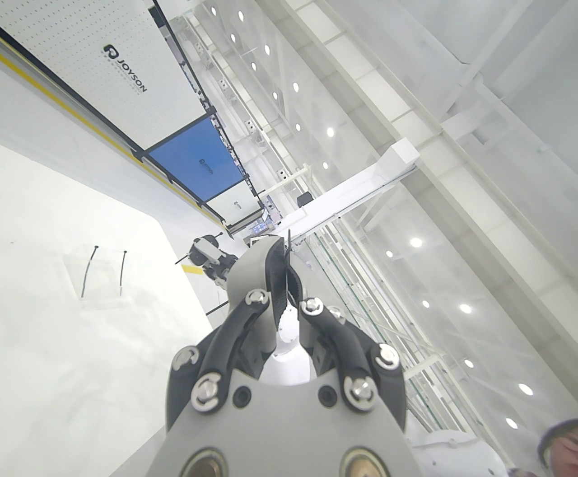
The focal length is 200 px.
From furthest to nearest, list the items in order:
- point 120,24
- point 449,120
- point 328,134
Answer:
point 328,134 > point 449,120 > point 120,24

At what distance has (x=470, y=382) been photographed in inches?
155.51

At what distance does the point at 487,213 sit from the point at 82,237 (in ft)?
11.555

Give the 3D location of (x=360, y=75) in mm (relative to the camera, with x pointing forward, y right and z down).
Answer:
(3160, 1188, -2653)

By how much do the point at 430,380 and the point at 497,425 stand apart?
1.116 metres

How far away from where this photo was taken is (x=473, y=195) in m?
2.502

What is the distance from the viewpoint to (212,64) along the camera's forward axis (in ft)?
16.256

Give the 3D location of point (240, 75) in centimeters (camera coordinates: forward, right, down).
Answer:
(523.2, -113.5, -439.5)

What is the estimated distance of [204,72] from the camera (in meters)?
4.893

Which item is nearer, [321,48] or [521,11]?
[521,11]

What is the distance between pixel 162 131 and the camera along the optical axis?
1.876 metres

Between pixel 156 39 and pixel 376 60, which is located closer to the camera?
pixel 156 39

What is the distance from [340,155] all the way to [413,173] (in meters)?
1.671

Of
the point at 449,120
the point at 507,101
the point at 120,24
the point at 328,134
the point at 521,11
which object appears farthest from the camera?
the point at 328,134

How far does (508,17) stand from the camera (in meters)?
1.828

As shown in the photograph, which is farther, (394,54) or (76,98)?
(394,54)

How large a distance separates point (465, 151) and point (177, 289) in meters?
3.535

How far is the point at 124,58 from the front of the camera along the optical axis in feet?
4.676

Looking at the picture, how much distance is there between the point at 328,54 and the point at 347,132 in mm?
1250

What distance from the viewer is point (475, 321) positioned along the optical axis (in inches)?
130.39

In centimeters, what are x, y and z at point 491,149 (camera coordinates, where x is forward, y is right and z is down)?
(238.2, 245.5, -112.6)

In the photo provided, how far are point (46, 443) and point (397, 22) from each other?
449.6cm

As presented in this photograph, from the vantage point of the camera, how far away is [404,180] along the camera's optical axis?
3.271 m
